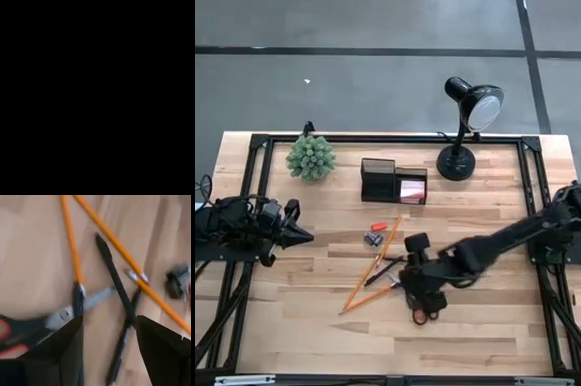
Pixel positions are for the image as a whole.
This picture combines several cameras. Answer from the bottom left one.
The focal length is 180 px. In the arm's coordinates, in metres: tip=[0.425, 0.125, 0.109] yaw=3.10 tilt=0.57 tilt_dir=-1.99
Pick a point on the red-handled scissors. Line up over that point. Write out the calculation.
Red-handled scissors: at (23, 329)
Going straight down, the gripper lands at: (83, 322)
Error right in the image: about -0.069 m
Error up in the image: about -0.008 m
Image right, in the arm's axes = (cos(yaw), sin(yaw)) = (cos(3.10), sin(3.10)) = (-0.999, 0.042)
Image up, in the arm's axes = (-sin(yaw), cos(yaw)) = (-0.042, -0.999)
Move = error right * image right + error up * image up = -0.069 * (-0.999, 0.042) + (-0.008) * (-0.042, -0.999) = (0.069, 0.005) m
New position = tip + move = (0.425, 0.125) + (0.069, 0.005) = (0.494, 0.130) m
Distance to move = sqrt(0.069^2 + 0.005^2) = 0.069 m
Lined up before moving (within 0.02 m)? 0.069 >= 0.02, so no
